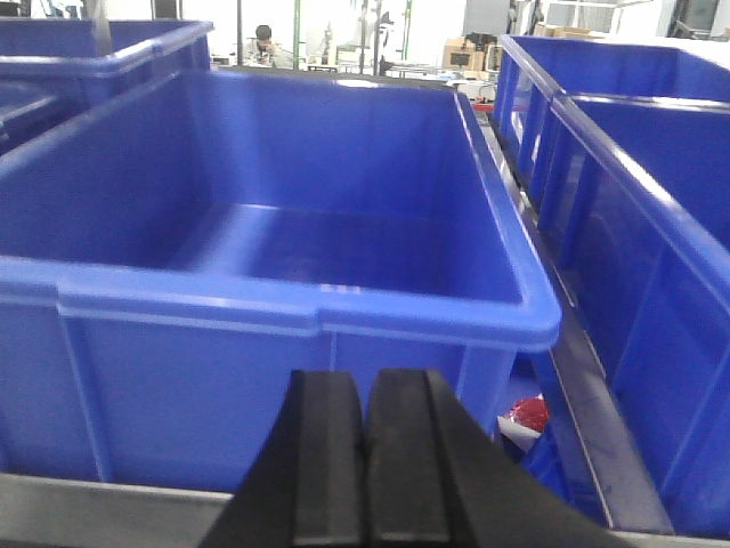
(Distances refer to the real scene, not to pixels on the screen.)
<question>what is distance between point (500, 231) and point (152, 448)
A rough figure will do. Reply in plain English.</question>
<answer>245 mm</answer>
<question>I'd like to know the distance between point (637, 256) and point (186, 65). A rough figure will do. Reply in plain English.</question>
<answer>Just about 602 mm.</answer>
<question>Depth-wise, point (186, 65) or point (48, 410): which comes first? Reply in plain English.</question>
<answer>Point (48, 410), it seems.</answer>
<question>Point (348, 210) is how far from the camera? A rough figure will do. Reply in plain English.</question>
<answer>It's about 742 mm away.</answer>
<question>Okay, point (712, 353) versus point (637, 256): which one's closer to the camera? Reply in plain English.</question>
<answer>Pretty sure it's point (712, 353).</answer>
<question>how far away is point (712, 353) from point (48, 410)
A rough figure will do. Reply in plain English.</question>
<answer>approx 385 mm</answer>
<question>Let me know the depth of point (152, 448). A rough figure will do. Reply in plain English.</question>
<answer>The depth is 336 mm.</answer>
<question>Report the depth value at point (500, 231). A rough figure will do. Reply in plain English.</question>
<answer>Point (500, 231) sits about 350 mm away.</answer>
